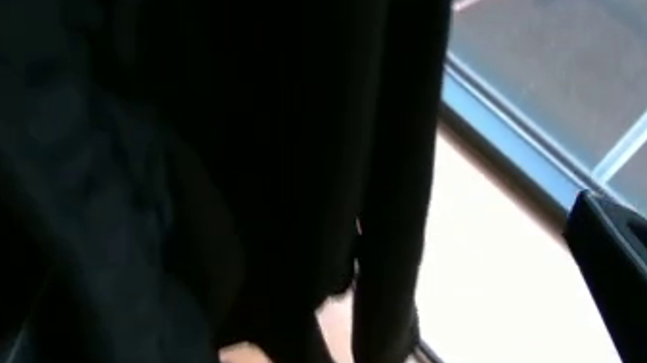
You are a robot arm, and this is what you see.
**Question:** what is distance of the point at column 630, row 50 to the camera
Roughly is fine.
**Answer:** The point at column 630, row 50 lies at roughly 1072 mm from the camera.

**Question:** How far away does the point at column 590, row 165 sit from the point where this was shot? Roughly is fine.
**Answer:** In this image, the depth of the point at column 590, row 165 is roughly 1272 mm.

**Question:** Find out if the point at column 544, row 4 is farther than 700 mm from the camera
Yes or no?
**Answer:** yes

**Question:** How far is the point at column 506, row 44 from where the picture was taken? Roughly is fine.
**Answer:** The point at column 506, row 44 sits 1273 mm from the camera.

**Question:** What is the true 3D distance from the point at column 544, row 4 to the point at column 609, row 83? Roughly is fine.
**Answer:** A straight line from the point at column 544, row 4 to the point at column 609, row 83 would be 181 mm long.

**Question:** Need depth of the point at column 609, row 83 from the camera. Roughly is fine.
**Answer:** Relative to the camera, the point at column 609, row 83 sits at a depth of 1135 mm.

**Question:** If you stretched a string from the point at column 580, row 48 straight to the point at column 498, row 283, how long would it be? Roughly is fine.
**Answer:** The actual distance between the point at column 580, row 48 and the point at column 498, row 283 is close to 464 mm.

